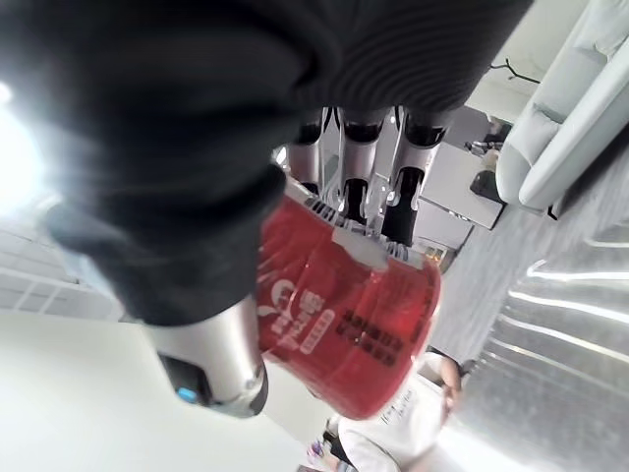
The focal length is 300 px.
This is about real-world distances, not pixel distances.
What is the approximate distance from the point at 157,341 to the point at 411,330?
2.60 inches

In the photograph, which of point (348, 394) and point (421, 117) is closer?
point (348, 394)

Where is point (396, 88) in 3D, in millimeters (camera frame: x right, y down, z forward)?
(22, -38, 72)

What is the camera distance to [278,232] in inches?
3.78

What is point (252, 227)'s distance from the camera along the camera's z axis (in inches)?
2.36

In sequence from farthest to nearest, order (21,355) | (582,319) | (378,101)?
(21,355) > (582,319) > (378,101)

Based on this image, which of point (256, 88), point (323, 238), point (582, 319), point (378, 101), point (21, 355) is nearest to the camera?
point (256, 88)

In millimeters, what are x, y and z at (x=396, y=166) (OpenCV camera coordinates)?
(43, -39, 143)

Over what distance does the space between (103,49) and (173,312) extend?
1.83 inches

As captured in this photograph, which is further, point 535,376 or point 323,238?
point 535,376

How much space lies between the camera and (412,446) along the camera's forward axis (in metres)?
1.168

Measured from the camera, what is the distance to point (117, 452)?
4.379 feet

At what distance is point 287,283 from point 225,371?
29 millimetres

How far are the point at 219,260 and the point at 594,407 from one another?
335mm

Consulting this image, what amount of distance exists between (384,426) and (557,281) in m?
1.096

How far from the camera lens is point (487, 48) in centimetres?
6.5

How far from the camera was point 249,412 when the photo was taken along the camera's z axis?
0.085m

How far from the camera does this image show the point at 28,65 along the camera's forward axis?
39mm

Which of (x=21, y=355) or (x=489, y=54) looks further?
(x=21, y=355)

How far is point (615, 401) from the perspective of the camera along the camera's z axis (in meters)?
0.221

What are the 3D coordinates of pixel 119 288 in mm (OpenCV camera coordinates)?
(-37, 8, 59)

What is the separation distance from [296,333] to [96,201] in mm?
60

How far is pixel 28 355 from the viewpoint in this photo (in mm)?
1624
